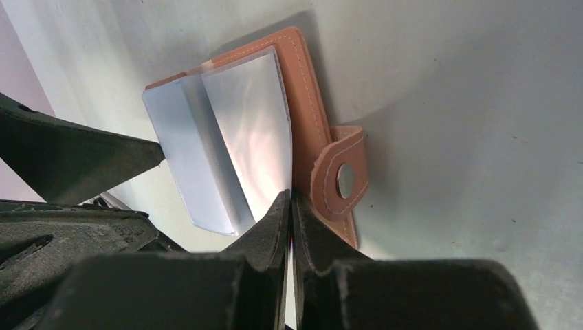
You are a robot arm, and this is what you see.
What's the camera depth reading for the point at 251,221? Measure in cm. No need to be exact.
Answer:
18 centimetres.
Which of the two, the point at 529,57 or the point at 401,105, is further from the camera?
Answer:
It would be the point at 401,105.
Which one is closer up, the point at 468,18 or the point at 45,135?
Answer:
That's the point at 468,18.
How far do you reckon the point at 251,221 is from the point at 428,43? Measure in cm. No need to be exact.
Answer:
I'd say 14 centimetres.
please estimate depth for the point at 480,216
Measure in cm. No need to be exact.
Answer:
The camera is 10 centimetres from the point at 480,216.
